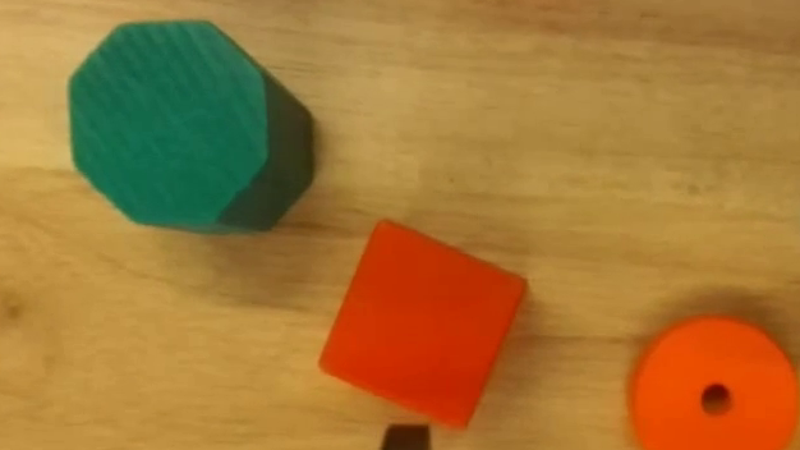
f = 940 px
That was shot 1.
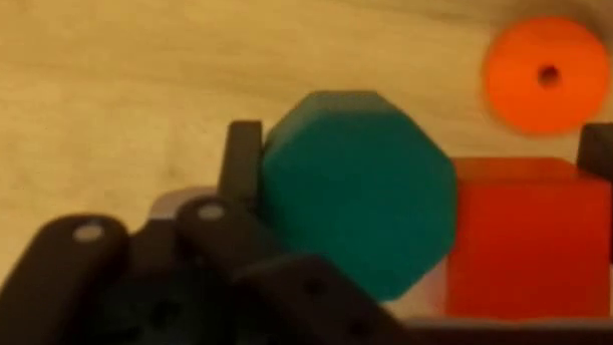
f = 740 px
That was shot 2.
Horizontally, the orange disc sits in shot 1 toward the right.
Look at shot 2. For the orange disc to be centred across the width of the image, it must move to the left.
